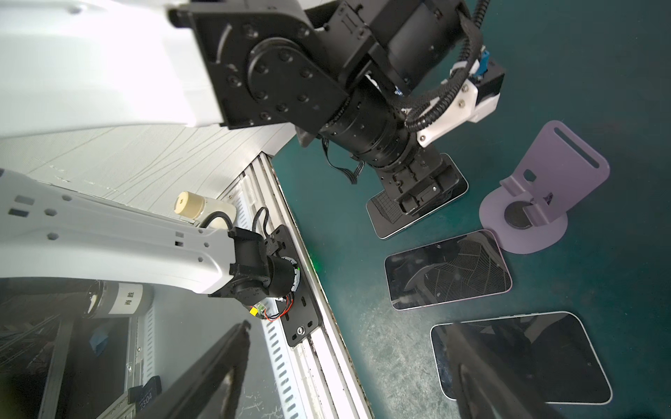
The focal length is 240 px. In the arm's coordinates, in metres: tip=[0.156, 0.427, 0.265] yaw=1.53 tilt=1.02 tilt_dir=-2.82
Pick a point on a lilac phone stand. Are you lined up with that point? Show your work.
Lilac phone stand: pixel (562, 169)
Spot straight below the gripper: (444, 327)
Gap right in the picture ≈ 0.130 m
Gap up in the picture ≈ 0.114 m
Picture right, in the arm's axes = (cos(yaw), sin(yaw)) = (cos(1.53), sin(1.53)) = (0.041, 0.999)
Picture up, in the arm's axes = (-sin(yaw), cos(yaw)) = (-0.999, 0.041)
Move = gap right × picture right + gap up × picture up = 0.130 × (0.041, 0.999) + 0.114 × (-0.999, 0.041) = (-0.109, 0.135) m
Target = tip + move = (0.156, 0.427) + (-0.109, 0.135) = (0.047, 0.562) m
Length of the move = √((-0.109)² + 0.135²) = 0.174 m
Lined up (within 0.02 m)? 0.174 ≥ 0.02, so no
